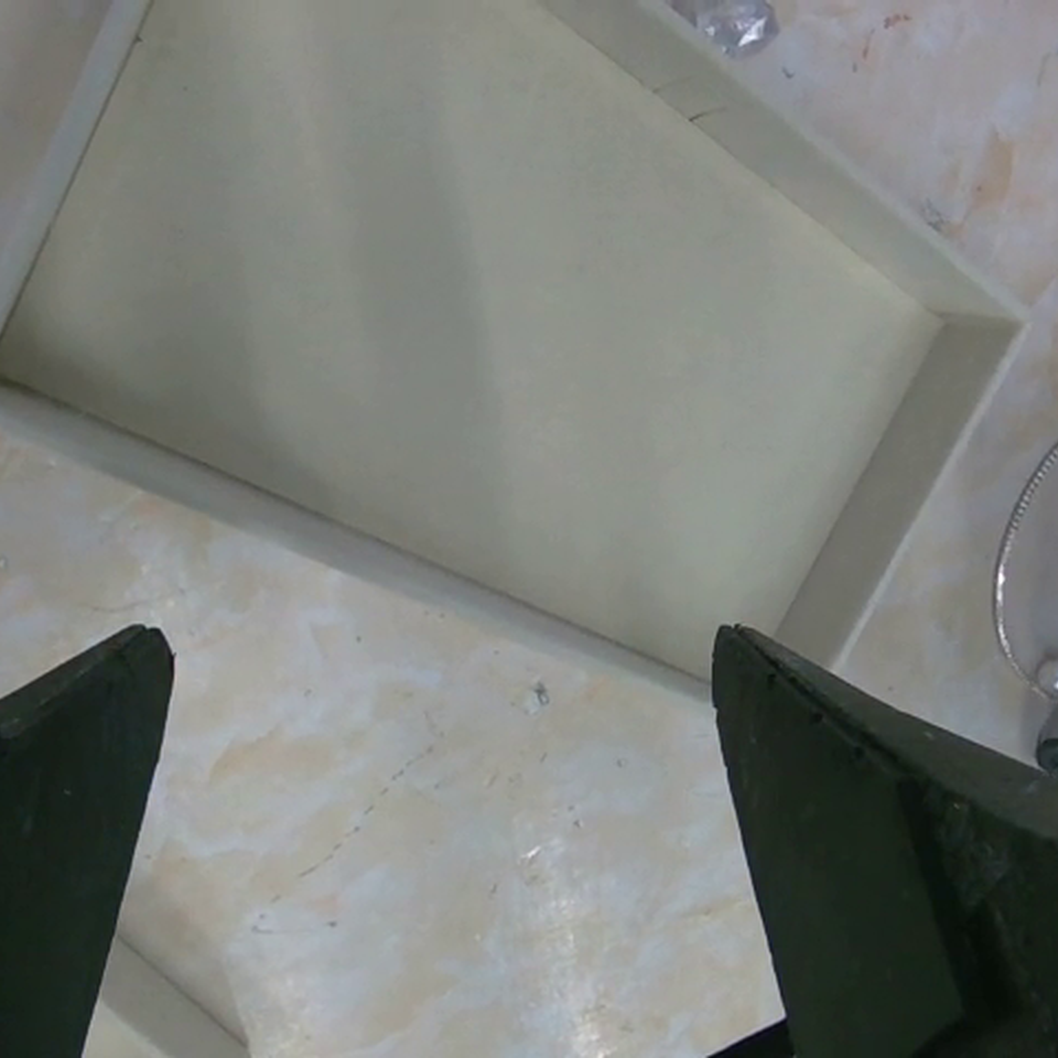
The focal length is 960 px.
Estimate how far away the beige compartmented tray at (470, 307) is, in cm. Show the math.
Actual size ≈ 23.0 cm
Edges: (73, 108), (940, 467)
Apparent size = sqrt((940 - 73)^2 + (467 - 108)^2) = 938 px
Depth = focal length * actual size / apparent size = 960 * 23.0 / 938 = 23.5 cm
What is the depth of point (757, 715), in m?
0.128
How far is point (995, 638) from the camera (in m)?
0.322
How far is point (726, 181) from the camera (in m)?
0.237
